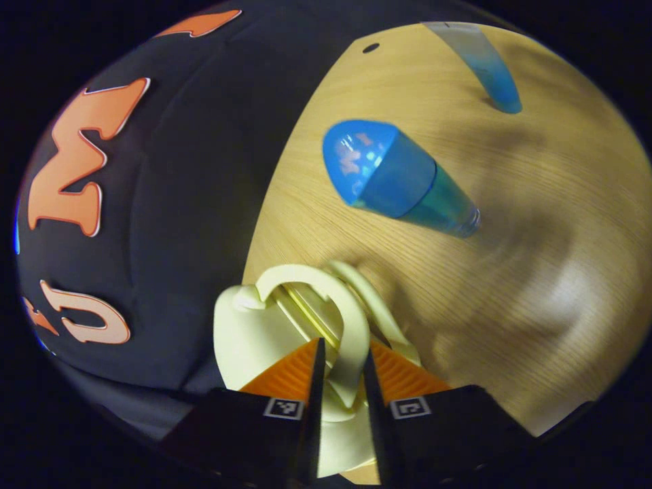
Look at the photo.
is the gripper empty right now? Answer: no, it's on a pale yellow object
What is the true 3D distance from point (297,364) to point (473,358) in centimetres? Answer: 16.5 cm
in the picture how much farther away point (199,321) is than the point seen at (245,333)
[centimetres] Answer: 41.5 cm
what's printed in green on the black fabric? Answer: the letters are orange, not green
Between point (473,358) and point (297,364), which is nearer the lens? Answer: point (297,364)
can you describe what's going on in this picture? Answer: a gripper with orange ribbed fingers is closing on a pale yellow item with a curved handle-like part on a light wood-grain surface. a blue and teal bottle-like object lies nearby, with another clear and blue item near the far edge. dark fabric with big lettering covers the left side.
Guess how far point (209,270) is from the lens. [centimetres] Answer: 54.0 cm
